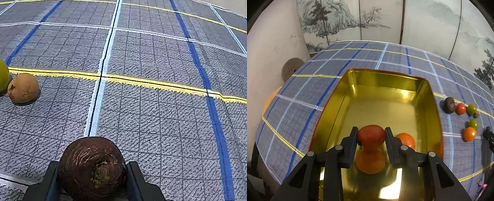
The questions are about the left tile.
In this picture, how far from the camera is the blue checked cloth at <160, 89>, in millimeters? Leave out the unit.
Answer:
185
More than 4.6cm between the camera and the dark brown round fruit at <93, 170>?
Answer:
yes
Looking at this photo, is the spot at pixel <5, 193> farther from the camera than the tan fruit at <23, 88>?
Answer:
no
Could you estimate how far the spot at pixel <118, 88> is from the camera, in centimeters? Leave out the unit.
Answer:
17.9
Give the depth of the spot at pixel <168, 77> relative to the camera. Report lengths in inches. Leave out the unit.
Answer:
7.8
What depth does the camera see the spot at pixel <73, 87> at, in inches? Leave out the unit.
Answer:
6.8
